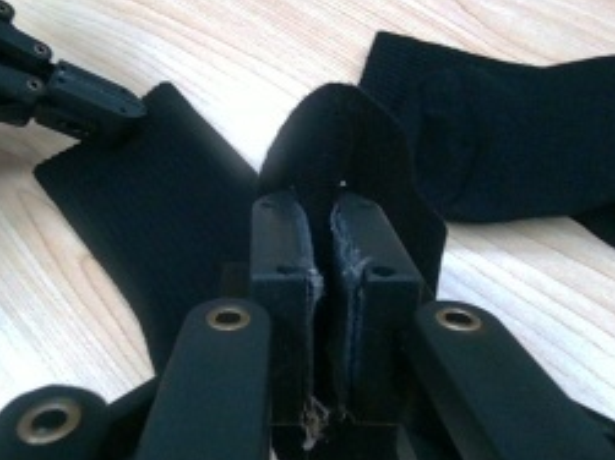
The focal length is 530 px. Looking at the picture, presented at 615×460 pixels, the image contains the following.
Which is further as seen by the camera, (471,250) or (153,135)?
(153,135)

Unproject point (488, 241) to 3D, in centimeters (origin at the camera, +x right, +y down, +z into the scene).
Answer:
(6.7, 0.4, 20.8)

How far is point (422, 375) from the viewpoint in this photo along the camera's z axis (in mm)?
71

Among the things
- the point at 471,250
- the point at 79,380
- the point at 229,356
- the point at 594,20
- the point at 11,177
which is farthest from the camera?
the point at 594,20

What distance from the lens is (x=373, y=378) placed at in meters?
0.083

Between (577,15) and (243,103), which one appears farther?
(577,15)

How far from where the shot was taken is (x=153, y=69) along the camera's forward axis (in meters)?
0.261

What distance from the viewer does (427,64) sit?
24.5cm

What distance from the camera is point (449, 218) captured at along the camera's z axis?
8.18 inches

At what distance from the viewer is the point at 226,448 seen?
0.052 metres

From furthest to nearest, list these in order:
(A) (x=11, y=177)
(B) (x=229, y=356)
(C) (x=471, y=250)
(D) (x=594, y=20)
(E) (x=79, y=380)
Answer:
(D) (x=594, y=20) → (A) (x=11, y=177) → (C) (x=471, y=250) → (E) (x=79, y=380) → (B) (x=229, y=356)

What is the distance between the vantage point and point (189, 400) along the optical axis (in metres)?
0.057

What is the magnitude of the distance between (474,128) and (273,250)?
15.5cm

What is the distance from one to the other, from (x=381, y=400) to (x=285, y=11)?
244 millimetres

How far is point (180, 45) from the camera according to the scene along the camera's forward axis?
0.270m

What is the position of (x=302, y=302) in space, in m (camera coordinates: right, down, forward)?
(-0.001, 0.011, 0.079)

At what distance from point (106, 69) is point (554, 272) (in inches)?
8.80

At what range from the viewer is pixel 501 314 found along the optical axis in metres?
0.193

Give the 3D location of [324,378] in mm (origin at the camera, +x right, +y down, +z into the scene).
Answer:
(3, 25, 93)

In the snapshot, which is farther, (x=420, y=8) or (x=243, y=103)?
(x=420, y=8)

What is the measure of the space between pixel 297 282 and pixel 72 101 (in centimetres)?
16.1

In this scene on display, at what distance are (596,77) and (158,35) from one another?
20.8 centimetres

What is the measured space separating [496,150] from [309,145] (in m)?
0.124
